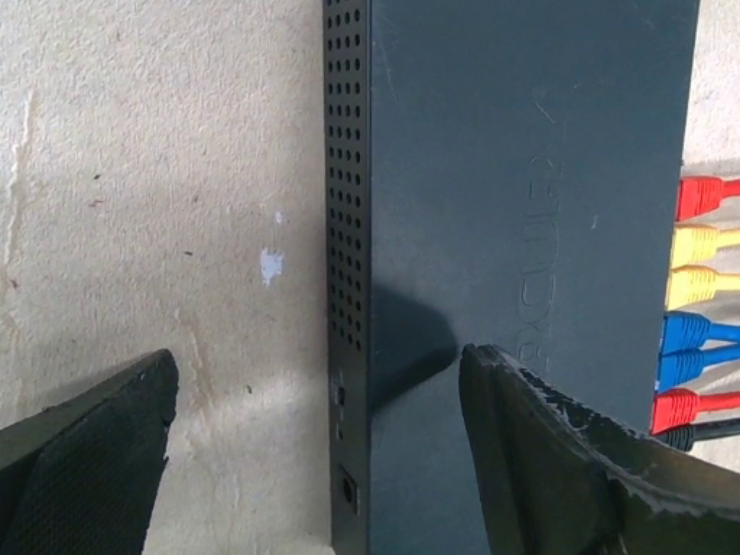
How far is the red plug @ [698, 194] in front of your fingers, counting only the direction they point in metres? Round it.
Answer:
0.06 m
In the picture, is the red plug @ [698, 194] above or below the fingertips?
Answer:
above
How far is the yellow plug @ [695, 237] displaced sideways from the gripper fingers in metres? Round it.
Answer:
right by 0.11 m
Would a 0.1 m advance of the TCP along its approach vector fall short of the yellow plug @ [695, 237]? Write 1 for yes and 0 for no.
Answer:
0
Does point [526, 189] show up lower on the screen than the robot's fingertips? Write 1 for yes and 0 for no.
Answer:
0
